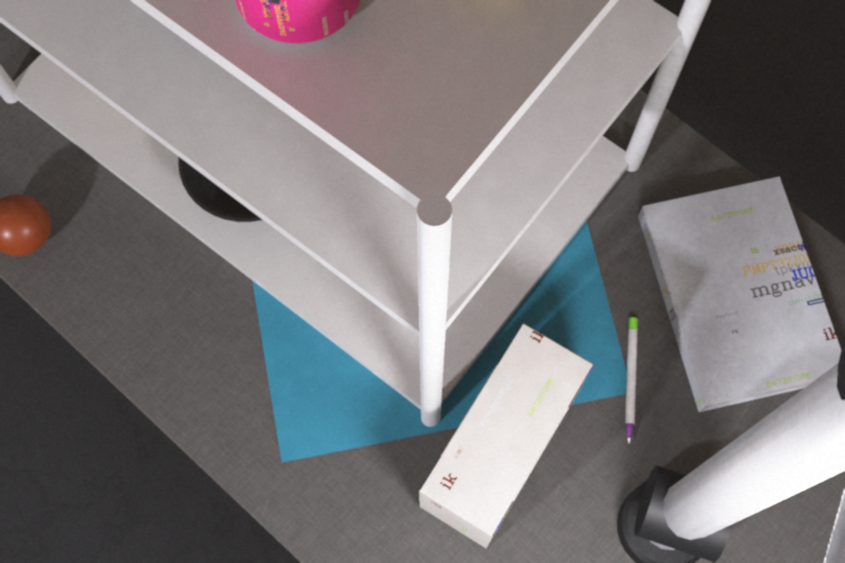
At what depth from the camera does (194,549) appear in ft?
5.38

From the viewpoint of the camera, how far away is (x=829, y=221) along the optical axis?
1.80 meters

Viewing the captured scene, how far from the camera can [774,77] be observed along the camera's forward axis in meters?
1.88

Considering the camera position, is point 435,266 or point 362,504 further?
point 362,504

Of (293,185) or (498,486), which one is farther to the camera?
(498,486)

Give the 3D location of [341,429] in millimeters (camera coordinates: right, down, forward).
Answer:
(-72, 131, 1017)

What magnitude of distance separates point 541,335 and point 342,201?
0.736 feet

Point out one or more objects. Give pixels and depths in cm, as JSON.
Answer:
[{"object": "ball", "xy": [22, 224], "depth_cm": 102.5}, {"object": "box", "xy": [503, 435], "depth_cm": 91.5}]

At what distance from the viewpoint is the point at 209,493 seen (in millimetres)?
1666

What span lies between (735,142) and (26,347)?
45.33 inches

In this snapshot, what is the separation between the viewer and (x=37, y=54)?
1.14 metres

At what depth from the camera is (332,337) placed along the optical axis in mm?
1029

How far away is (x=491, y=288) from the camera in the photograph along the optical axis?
104.3 cm

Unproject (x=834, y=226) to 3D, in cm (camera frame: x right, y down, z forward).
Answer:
(64.5, -8.6, 179.4)

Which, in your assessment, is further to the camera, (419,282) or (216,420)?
(216,420)

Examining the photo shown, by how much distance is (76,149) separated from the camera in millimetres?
1106

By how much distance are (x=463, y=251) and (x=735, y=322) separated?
1.111 ft

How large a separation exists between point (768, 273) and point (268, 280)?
0.45 meters
